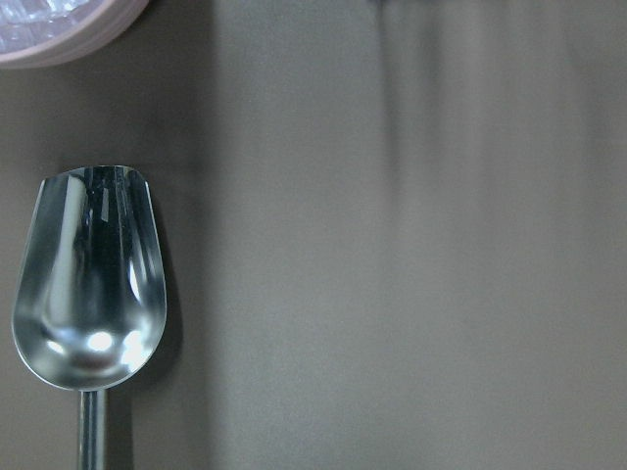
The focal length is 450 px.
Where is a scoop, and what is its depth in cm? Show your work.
Pixel: (90, 307)
Edge pixels: (16, 301), (163, 329)
Apparent size = √((163 - 16)² + (329 - 301)²) = 150 px
Physical size ≈ 9.2 cm
Depth = focal length · physical size / apparent size = 450 · 9.2 / 150 = 27.6 cm
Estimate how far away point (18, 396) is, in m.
0.33
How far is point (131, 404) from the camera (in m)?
0.33
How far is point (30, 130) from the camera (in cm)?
31.5
